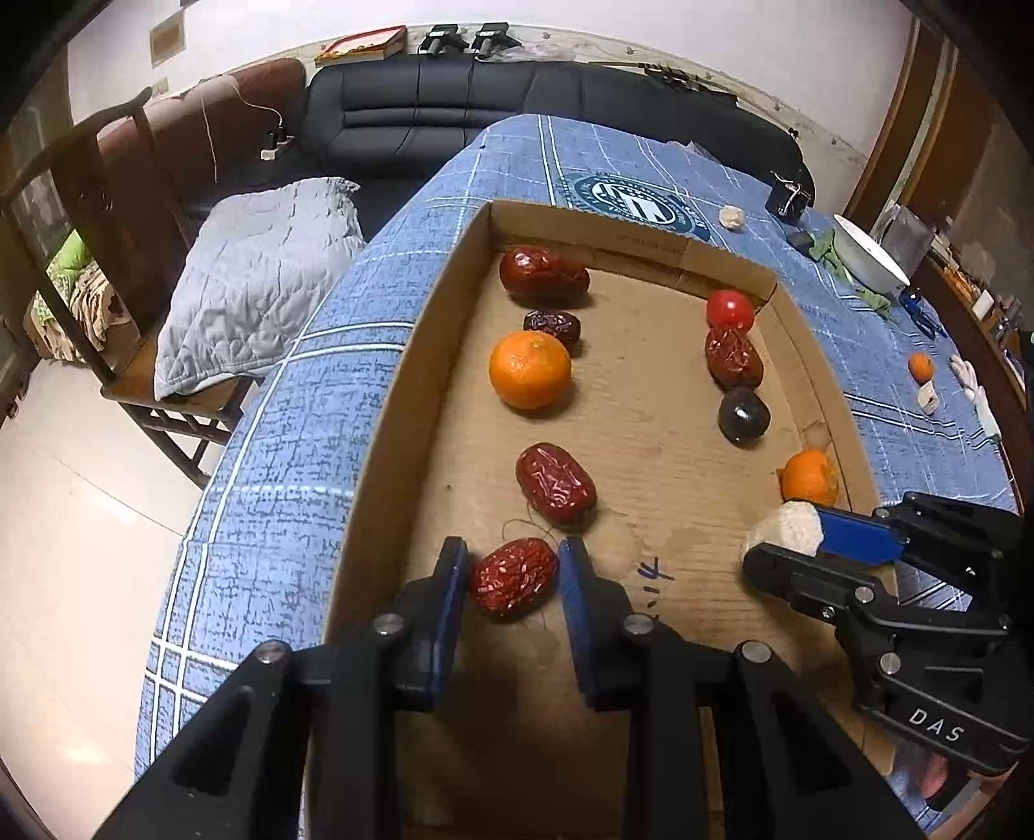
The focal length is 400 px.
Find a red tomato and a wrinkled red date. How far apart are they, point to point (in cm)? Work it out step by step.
Red tomato: pixel (731, 311), depth ≈ 19.2 cm
Wrinkled red date: pixel (514, 577), depth ≈ 10.9 cm
Offset in the image plane ≈ 16.9 cm
Depth offset = 19.2 - 10.9 = 8.3 cm
Straight-line distance = √(offset in the image plane² + depth offset²) = √(16.9² + 8.3²) = 18.8 cm
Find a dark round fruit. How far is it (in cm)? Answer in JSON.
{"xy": [744, 415], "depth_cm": 15.4}
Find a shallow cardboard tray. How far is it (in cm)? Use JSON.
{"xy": [414, 362], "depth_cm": 13.2}
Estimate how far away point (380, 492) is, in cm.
11.0
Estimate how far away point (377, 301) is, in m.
0.18
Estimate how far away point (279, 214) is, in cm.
57.4
